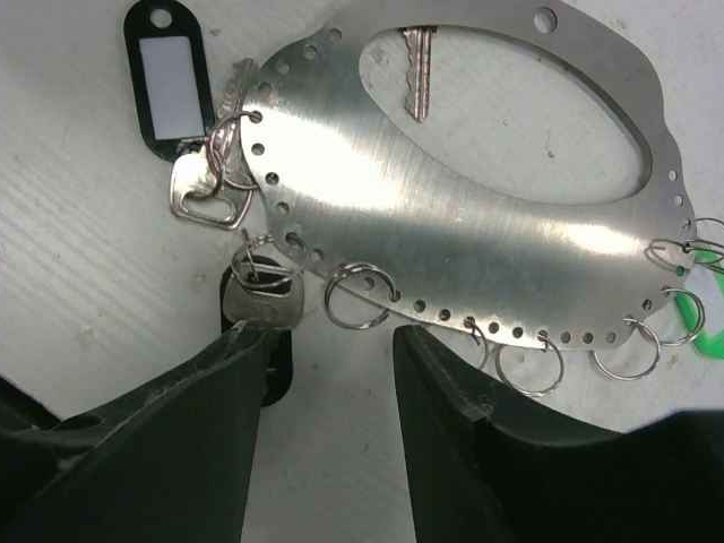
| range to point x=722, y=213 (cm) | 20.1 |
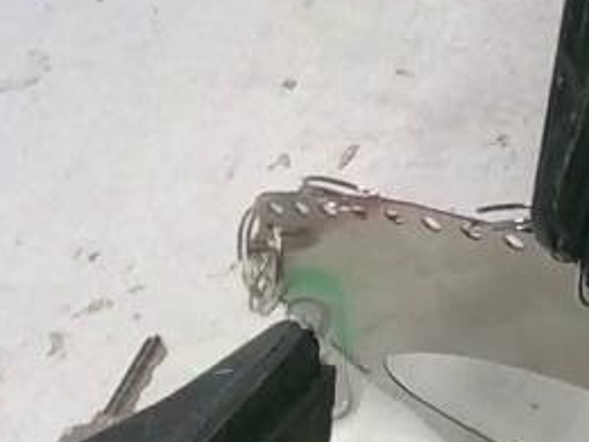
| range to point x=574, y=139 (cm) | 13.5 |
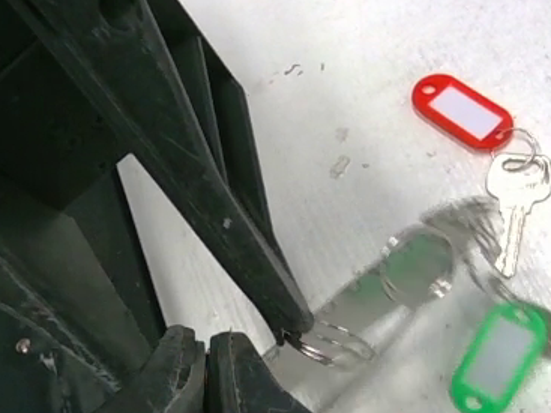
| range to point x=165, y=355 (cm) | 11.8 |
